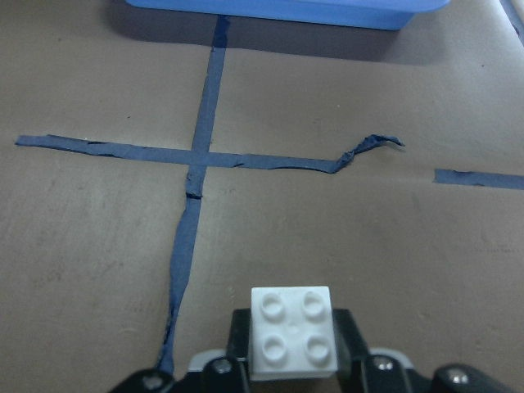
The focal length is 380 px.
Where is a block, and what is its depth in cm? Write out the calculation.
Location: (291, 337)
Opposite edges: (250, 334), (332, 332)
Apparent span = sqrt((332 - 250)^2 + (334 - 332)^2) = 82 px
Real span: about 2.9 cm
Distance = focal length * real span / apparent span = 380 * 2.9 / 82 = 13.4 cm
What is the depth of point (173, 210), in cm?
19.6
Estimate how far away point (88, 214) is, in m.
0.192
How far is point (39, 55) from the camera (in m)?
0.255
